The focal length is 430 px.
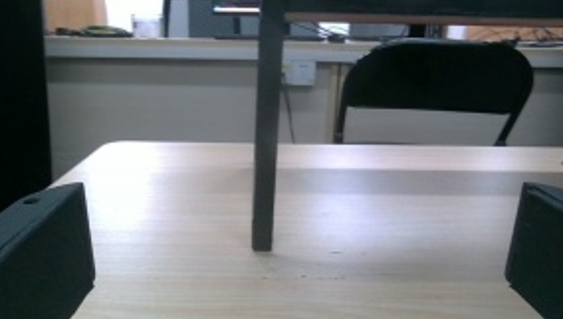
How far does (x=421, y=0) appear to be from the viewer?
0.945ft

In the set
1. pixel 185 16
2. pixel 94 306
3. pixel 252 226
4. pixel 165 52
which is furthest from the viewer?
pixel 185 16

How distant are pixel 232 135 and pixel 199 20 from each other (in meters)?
1.034

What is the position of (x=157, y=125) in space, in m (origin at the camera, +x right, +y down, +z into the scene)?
(-0.420, -0.114, 1.439)

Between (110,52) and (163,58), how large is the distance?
172 mm

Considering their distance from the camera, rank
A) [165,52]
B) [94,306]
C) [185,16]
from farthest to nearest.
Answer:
[185,16], [165,52], [94,306]

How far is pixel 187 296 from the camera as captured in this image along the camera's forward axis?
10.02 inches

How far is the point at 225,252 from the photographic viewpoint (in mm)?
309

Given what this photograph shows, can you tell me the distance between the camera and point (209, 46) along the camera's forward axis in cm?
138.2

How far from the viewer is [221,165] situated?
511mm

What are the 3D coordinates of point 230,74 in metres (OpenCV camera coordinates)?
(-0.168, -0.280, 1.418)

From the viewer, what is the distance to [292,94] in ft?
4.926

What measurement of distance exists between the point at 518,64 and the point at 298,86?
709 mm

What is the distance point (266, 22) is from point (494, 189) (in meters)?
0.312

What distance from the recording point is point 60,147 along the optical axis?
1437 millimetres

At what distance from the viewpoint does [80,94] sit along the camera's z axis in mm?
1393

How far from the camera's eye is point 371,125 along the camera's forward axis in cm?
148.6

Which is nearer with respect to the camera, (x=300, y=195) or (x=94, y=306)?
(x=94, y=306)

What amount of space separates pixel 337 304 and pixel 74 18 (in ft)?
12.709

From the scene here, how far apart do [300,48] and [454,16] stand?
119.6 cm

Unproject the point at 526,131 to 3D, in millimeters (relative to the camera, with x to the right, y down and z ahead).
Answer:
(843, -95, 1539)

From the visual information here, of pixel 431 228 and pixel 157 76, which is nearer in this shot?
pixel 431 228

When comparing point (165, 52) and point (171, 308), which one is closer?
point (171, 308)
